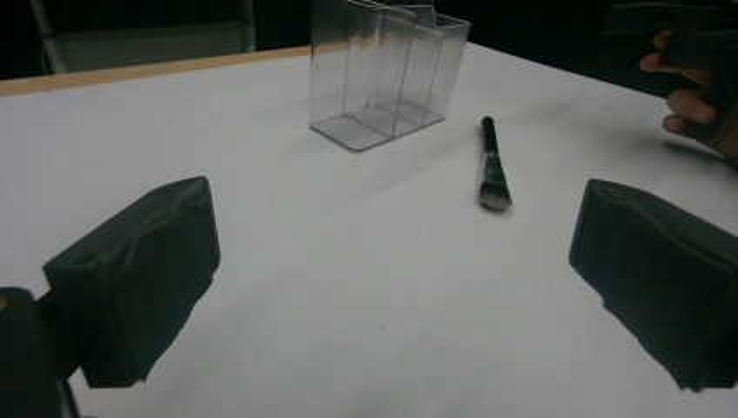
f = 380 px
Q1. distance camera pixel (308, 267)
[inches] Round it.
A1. 8 inches

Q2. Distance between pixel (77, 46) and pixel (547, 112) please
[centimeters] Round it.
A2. 157 centimeters

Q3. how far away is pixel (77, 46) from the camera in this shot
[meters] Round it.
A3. 1.31 meters

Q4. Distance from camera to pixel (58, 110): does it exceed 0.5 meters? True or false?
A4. false

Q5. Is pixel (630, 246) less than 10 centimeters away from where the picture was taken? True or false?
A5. true

